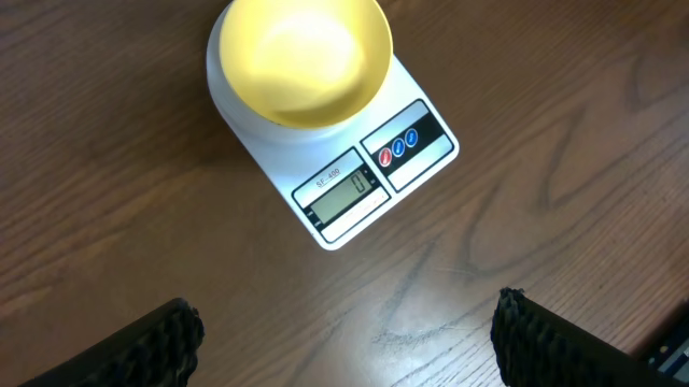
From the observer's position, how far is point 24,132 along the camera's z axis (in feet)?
1.00

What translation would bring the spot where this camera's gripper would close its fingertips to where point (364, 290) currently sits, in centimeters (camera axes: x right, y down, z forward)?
(1.6, 5.2, 21.3)

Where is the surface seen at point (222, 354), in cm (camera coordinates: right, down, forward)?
(-10.7, 13.7, 29.6)

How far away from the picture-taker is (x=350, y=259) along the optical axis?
0.31m

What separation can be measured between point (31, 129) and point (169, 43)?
0.14m

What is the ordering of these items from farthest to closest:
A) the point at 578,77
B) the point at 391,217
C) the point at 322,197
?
the point at 578,77 → the point at 391,217 → the point at 322,197

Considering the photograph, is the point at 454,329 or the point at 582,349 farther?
the point at 454,329

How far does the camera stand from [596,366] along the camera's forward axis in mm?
61

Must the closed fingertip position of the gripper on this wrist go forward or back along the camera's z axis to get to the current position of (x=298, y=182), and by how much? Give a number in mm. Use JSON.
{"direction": "forward", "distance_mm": 196}

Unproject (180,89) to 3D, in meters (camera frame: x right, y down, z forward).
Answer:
(-0.152, -0.095, 0.317)

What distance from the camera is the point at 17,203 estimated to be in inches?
11.76

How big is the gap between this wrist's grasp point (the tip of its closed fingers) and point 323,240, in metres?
0.20

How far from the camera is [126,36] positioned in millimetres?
319

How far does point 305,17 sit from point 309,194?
0.472 ft

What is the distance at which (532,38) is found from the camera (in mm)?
342

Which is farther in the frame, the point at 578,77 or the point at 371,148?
the point at 578,77

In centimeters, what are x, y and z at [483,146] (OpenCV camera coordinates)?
(12.8, -4.5, 32.8)

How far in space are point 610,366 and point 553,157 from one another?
0.32 meters

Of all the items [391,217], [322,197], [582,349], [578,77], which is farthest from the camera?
[578,77]

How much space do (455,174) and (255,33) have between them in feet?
0.69

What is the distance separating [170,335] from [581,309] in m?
0.36

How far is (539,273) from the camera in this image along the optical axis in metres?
0.32

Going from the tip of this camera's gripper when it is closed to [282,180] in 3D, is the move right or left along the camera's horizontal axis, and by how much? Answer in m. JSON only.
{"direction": "left", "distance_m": 0.053}

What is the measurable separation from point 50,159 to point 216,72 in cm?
17.7

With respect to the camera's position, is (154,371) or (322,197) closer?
(154,371)

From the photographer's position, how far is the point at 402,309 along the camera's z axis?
0.31 m

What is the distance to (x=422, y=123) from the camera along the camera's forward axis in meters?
0.31
